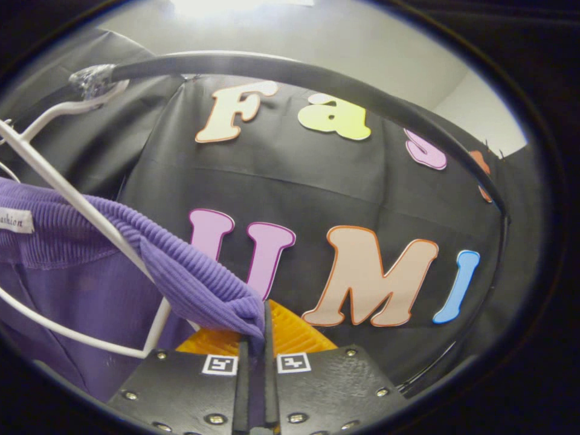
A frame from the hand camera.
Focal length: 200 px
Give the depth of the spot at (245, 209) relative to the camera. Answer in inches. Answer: 18.7
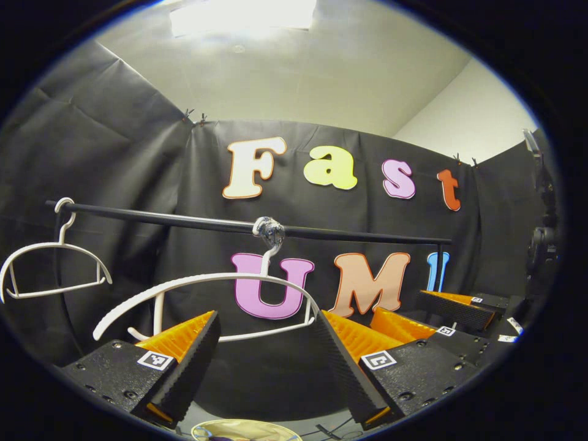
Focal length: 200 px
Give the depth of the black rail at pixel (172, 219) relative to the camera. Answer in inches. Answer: 8.8
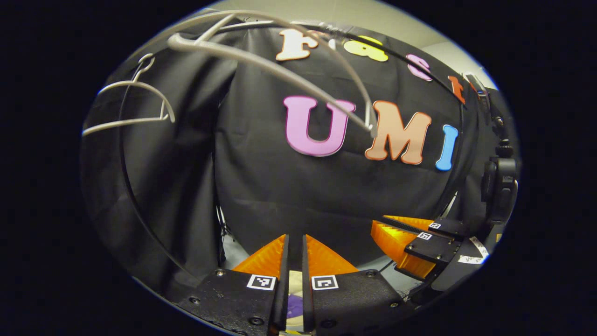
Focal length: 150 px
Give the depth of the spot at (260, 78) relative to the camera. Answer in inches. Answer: 22.7
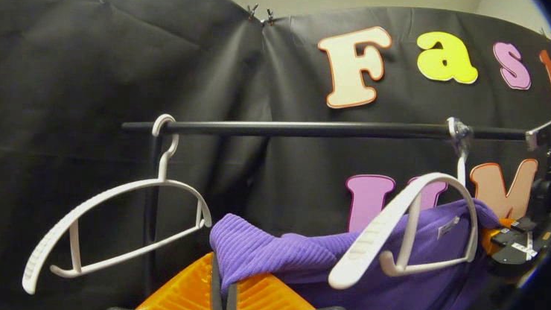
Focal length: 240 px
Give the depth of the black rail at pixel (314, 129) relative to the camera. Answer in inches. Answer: 9.5
